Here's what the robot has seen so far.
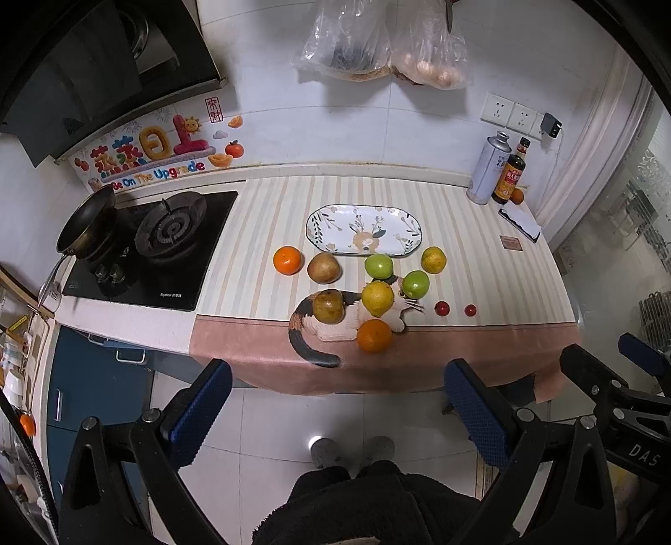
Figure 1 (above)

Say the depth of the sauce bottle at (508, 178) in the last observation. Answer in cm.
61.0 cm
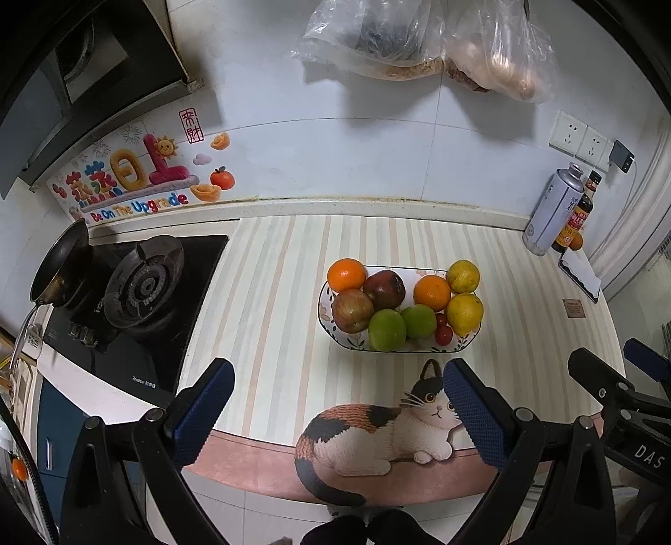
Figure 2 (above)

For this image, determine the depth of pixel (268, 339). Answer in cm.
41.5 cm
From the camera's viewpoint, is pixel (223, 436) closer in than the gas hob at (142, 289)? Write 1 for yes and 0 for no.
1
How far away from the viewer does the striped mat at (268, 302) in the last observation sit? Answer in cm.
45.4 cm
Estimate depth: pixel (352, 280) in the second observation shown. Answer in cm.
39.6 cm
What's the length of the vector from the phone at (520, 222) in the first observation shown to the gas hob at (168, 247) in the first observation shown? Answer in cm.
102.4 cm
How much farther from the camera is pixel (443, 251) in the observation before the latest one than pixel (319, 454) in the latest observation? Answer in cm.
28.7 cm
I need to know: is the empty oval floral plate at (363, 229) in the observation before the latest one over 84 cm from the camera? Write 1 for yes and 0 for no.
0
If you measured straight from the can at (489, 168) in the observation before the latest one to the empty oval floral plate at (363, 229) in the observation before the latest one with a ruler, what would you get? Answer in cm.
41.3 cm
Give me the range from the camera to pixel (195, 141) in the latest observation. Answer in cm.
41.6 cm
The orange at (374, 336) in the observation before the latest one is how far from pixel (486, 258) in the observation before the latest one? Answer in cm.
38.2 cm
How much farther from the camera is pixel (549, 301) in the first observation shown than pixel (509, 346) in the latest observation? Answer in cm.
14.1 cm
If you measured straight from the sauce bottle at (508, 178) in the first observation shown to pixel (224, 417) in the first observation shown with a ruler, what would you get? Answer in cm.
153.7 cm
